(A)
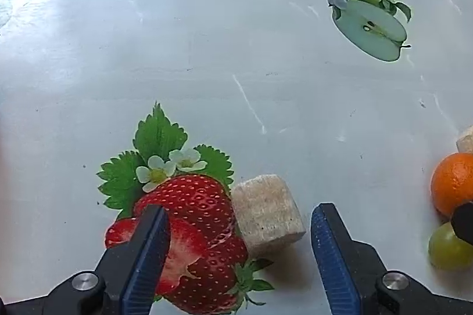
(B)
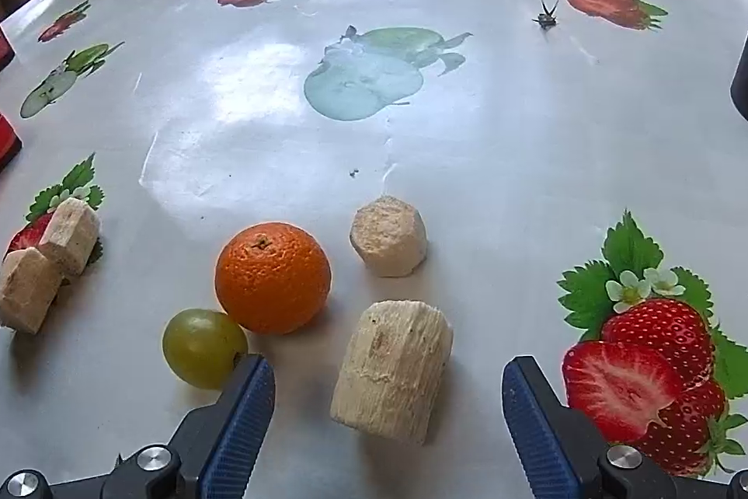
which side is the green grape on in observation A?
Right.
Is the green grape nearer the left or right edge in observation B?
Left.
